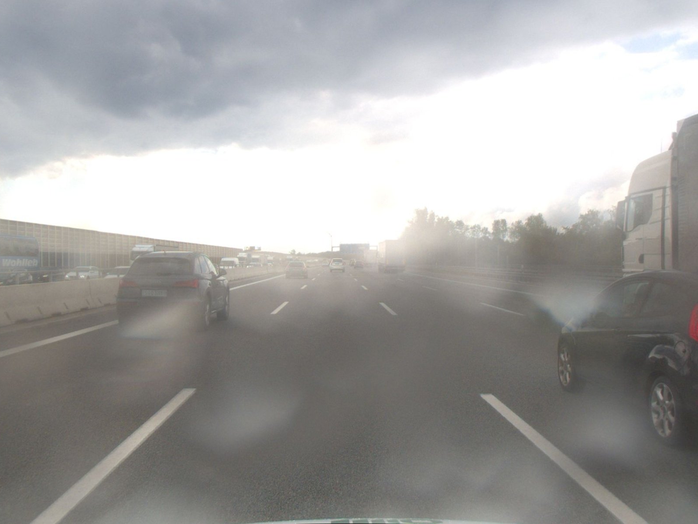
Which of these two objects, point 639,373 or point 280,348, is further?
point 280,348

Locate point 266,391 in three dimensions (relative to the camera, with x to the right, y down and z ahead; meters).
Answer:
(-0.97, 1.45, 8.25)

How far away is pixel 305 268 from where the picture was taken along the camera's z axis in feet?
190

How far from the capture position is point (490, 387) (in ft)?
28.4

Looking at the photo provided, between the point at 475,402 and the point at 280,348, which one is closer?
the point at 475,402

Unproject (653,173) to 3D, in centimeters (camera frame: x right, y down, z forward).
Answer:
(632, -175, 1458)

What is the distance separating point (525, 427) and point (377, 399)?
1840 millimetres

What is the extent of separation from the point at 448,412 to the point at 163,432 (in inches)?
111

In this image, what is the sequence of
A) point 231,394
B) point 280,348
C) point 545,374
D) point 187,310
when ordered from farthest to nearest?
point 187,310
point 280,348
point 545,374
point 231,394

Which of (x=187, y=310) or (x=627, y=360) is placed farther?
(x=187, y=310)

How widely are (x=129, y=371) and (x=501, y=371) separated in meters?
5.14

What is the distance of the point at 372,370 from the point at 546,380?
7.64 ft

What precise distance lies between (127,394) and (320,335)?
6595 millimetres

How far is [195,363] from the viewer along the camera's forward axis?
33.9 ft

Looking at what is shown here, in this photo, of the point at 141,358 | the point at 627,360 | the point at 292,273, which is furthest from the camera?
the point at 292,273

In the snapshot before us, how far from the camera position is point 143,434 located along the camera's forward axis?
616 centimetres

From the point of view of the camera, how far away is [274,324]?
16742 millimetres

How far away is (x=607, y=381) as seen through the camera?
7.29 m

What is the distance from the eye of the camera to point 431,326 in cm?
1626

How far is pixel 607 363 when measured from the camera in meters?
7.32

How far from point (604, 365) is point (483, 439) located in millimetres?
1952

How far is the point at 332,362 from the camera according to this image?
10461 mm

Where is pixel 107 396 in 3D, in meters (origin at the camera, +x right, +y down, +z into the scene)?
(-2.70, 1.43, 7.90)
